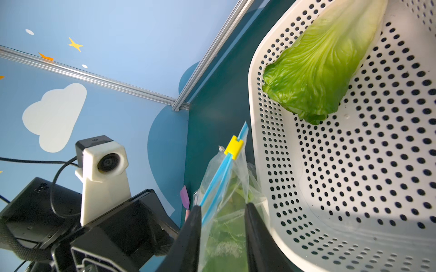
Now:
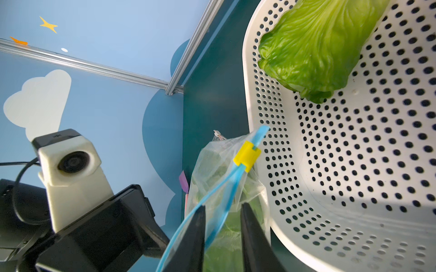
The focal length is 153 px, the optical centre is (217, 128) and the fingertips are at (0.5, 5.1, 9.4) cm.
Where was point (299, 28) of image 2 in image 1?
[297, 62]
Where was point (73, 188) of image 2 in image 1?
[104, 185]
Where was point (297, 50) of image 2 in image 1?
[295, 80]
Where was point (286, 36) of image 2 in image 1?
[286, 67]
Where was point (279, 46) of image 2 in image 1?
[280, 75]
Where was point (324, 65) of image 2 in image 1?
[318, 93]
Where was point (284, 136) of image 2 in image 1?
[285, 153]
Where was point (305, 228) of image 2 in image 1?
[304, 240]
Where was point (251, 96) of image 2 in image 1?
[255, 115]
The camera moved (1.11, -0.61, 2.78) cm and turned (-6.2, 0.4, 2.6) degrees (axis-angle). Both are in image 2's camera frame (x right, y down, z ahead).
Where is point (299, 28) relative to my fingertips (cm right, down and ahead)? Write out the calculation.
In image 1: (297, 62)
Lens distortion: small, but non-square pixels can throw off triangulation
Depth ≈ 17.4 cm
Right of the camera ≈ 9.3 cm
Down from the camera ≈ -10.6 cm
From the fingertips = (right, down, depth) - fingertips = (9.3, -10.6, 17.4) - (0.5, 5.1, 9.4) = (8.8, -15.7, 8.0) cm
Would the fingertips close on that exact spot? no
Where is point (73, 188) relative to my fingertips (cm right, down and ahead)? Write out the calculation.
In image 1: (104, 185)
Lens distortion: small
Without the rotation = (104, 185) rotated by (6.2, -0.4, -2.6) degrees = (109, 172)
Parallax in x = 109 - 73 = 36 px
Pixels from centre = 109 - 217 = -108 px
Depth = (focal length × move right - pixels from centre × move ahead) / parallax = (153 × 1.11 - (-108) × 2.78) / 36 = (169.83 - (-300.24)) / 36 = 470.07 / 36 = 13.1 cm
Right of the camera ≈ -12.3 cm
Down from the camera ≈ 4.8 cm
From the fingertips = (right, down, depth) - fingertips = (-12.3, 4.8, 13.1) - (0.5, 5.1, 9.4) = (-12.8, -0.3, 3.7) cm
Would the fingertips close on that exact spot? no
